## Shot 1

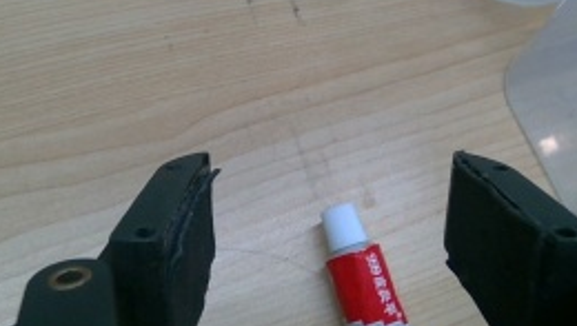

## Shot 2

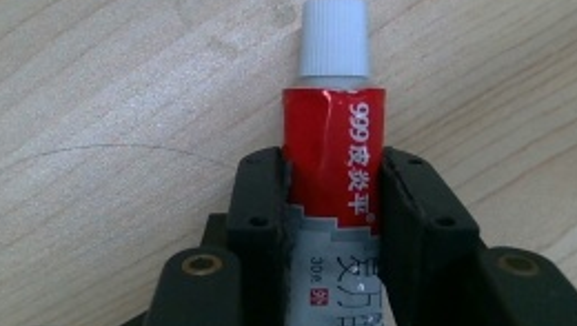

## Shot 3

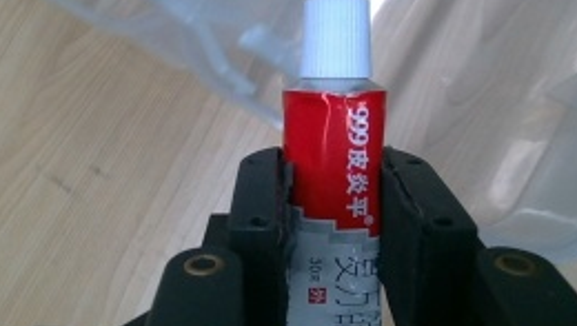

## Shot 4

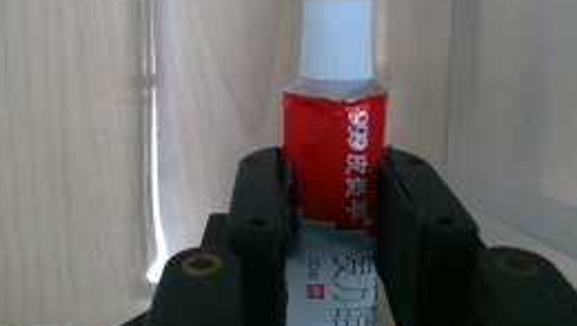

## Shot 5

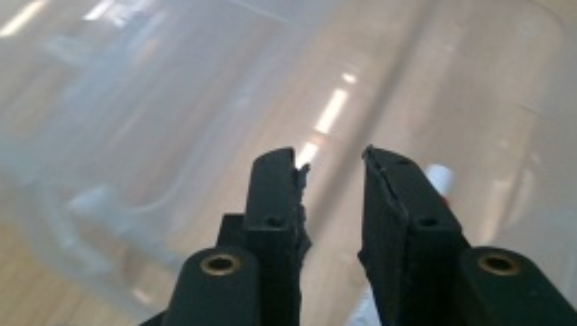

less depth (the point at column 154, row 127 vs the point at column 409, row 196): point at column 409, row 196
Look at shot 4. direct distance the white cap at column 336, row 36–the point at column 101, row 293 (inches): 4.3
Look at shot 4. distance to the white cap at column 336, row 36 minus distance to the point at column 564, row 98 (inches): -2.5
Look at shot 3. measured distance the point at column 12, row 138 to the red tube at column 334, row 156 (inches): 11.4
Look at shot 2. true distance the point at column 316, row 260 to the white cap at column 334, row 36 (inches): 1.6
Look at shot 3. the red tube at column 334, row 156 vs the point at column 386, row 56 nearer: red tube at column 334, row 156
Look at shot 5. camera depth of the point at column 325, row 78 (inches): 12.2
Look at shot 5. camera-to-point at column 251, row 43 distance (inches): 12.6
